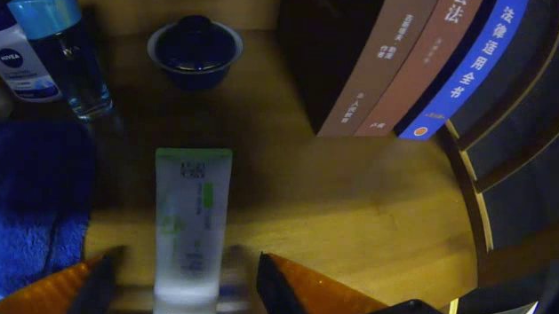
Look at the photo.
farther object (the light blue cap @ (51, 6) | the wooden counter @ (367, 209)) ... wooden counter
the surface at (388, 11) depth value (centimetres) ... 12.2
real distance the light blue cap @ (51, 6) to the wooden counter @ (367, 209) (centimetres) ... 26.5
